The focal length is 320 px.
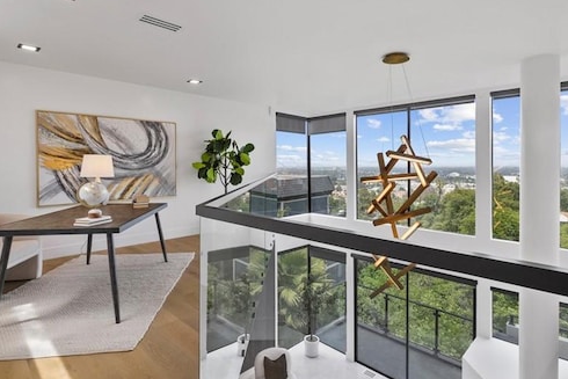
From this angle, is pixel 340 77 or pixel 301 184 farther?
pixel 301 184

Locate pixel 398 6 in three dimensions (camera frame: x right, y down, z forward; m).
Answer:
(0.85, -1.37, 2.31)

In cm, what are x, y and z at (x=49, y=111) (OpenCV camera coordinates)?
(-298, -100, 413)

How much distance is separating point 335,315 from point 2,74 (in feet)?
20.8

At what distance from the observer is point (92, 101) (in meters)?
4.43

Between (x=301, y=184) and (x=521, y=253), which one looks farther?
(x=301, y=184)

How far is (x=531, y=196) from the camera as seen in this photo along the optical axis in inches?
126

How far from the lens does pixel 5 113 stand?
3.88 meters

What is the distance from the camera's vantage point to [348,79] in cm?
438

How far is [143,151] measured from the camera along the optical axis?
494 centimetres

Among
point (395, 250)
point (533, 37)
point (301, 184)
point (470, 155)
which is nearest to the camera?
point (395, 250)

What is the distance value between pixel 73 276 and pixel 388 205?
3.53 metres

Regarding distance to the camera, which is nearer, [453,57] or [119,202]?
[453,57]

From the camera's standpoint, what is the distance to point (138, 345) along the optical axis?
2.19 m

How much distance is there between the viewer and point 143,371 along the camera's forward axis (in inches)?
77.3

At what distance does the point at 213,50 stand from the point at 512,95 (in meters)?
4.40

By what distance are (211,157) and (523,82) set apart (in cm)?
437

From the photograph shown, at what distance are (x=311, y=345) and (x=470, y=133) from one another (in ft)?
14.1

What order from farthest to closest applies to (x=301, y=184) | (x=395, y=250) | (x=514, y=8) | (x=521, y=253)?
1. (x=301, y=184)
2. (x=521, y=253)
3. (x=514, y=8)
4. (x=395, y=250)

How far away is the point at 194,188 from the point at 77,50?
2.70 metres

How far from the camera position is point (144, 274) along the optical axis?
11.5ft

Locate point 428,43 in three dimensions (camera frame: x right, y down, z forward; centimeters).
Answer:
(140, -142, 302)

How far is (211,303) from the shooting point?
73.4 inches
